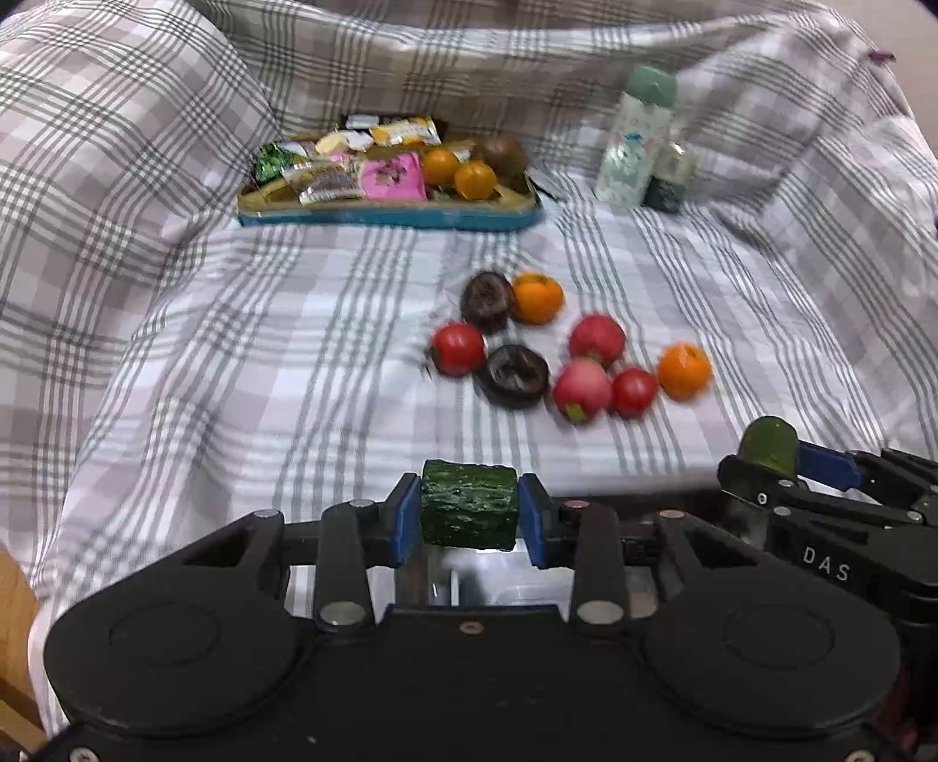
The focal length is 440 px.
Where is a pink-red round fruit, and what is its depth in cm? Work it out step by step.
Position in the image: (584, 387)
Endpoints: (560, 413), (603, 370)
Apparent size = √((603 − 560)² + (413 − 370)²) = 61 px
True size ≈ 3.6 cm
Distance from the camera = focal length × true size / apparent size = 440 × 3.6 / 61 = 26.0 cm
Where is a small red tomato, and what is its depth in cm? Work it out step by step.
Position in the image: (457, 347)
Endpoints: (431, 358), (483, 339)
Apparent size = √((483 − 431)² + (358 − 339)²) = 55 px
True size ≈ 3.4 cm
Distance from the camera = focal length × true size / apparent size = 440 × 3.4 / 55 = 27.2 cm
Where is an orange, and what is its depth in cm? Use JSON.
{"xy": [685, 371], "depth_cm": 27.4}
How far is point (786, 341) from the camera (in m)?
0.335
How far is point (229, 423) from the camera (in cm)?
22.7
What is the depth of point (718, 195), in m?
0.503
